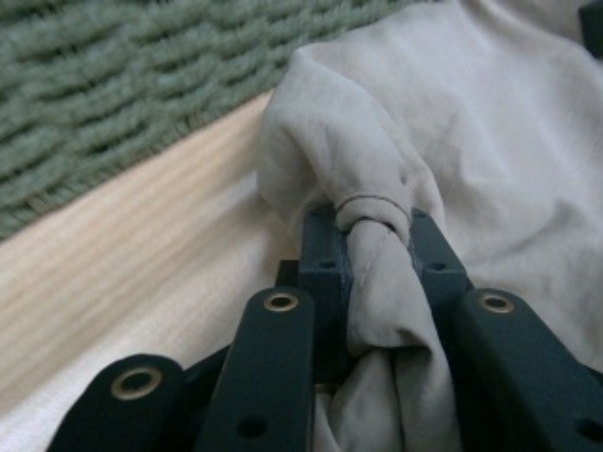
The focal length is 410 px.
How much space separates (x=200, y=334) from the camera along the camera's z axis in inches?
4.57

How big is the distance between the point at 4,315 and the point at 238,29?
111 mm

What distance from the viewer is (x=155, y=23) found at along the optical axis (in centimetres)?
11.7

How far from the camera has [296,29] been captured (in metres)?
0.158

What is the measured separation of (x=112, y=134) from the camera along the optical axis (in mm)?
129

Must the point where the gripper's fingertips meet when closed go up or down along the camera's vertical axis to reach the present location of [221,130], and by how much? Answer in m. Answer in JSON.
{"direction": "up", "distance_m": 0.044}

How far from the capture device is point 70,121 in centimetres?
11.8

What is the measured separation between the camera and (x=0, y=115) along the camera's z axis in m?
0.105

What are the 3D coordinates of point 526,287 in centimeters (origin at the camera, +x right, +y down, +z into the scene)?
(6.5, 1.8, 11.4)

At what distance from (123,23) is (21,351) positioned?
0.297 ft

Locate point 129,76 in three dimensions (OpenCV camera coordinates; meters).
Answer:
(-0.050, -0.044, 0.122)

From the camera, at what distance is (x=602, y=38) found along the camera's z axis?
0.163m

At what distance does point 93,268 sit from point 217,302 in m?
0.038

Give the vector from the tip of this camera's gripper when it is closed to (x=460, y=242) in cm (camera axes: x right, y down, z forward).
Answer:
(3.2, -0.3, 1.0)

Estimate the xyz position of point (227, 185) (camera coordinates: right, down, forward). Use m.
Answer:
(-0.026, -0.014, 0.144)

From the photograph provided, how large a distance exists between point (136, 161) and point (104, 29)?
0.045 metres

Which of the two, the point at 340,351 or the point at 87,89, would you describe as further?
the point at 87,89

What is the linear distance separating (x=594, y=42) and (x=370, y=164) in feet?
0.477

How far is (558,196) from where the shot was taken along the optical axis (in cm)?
14.1

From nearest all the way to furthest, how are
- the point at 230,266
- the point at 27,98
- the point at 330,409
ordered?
the point at 330,409 < the point at 27,98 < the point at 230,266

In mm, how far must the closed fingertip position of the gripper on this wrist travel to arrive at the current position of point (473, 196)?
44

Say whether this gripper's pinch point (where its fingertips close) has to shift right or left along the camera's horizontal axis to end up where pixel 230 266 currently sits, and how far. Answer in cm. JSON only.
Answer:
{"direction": "left", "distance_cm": 3.8}

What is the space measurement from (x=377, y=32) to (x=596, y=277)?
121mm

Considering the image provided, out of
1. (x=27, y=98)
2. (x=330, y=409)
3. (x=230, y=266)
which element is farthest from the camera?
(x=230, y=266)

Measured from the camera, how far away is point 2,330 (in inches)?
4.45

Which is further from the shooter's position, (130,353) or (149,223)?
(149,223)
